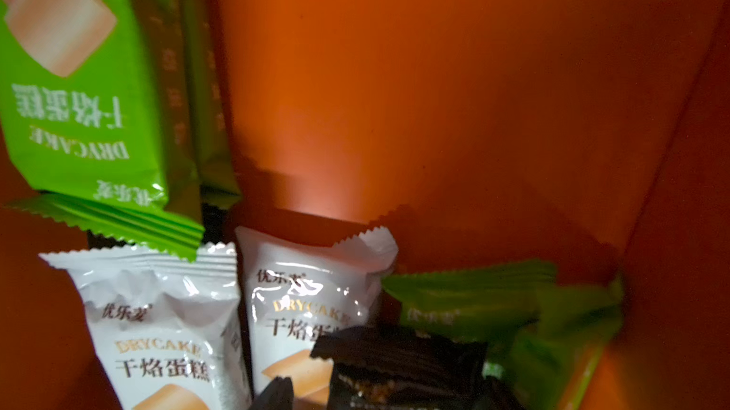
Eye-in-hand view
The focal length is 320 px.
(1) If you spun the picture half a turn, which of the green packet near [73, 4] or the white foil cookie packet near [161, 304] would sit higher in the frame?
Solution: The white foil cookie packet
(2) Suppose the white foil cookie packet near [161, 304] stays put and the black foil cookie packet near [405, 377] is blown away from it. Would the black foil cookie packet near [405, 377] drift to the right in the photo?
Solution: Yes
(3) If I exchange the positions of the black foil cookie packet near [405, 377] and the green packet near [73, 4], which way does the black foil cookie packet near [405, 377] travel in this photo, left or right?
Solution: Left
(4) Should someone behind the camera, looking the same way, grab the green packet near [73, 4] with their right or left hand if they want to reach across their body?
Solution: Right
